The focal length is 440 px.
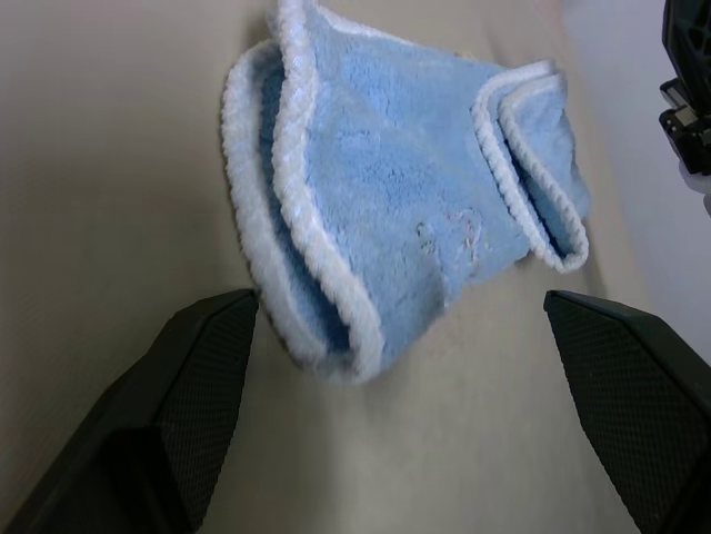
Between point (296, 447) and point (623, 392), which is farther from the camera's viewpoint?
point (296, 447)

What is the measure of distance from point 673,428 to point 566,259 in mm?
179

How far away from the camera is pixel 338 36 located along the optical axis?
0.407 feet

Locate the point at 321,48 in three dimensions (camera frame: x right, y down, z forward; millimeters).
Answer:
(-9, -55, 109)

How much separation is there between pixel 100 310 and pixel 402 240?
73 mm

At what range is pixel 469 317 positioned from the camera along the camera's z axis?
18.2cm

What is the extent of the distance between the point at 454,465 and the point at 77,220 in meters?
0.128

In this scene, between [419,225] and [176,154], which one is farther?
[419,225]

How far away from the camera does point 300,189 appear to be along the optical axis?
0.315 feet

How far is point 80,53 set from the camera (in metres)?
0.086

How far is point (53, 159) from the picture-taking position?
7.8 centimetres

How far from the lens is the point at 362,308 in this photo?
0.310 feet

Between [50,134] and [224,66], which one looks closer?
[50,134]

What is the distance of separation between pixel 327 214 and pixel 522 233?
136 mm

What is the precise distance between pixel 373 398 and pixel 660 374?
7.3cm

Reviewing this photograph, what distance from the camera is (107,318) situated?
78 mm

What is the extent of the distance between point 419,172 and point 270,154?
56 millimetres

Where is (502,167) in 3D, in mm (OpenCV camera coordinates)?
(69, -47, 204)

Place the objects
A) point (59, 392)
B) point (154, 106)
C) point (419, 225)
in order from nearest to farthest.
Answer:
point (59, 392)
point (154, 106)
point (419, 225)

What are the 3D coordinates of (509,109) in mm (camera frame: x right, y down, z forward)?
(77, -79, 217)

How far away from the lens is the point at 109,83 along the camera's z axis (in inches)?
3.50

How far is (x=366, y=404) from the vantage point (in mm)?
119

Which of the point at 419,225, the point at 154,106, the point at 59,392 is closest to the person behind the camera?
the point at 59,392
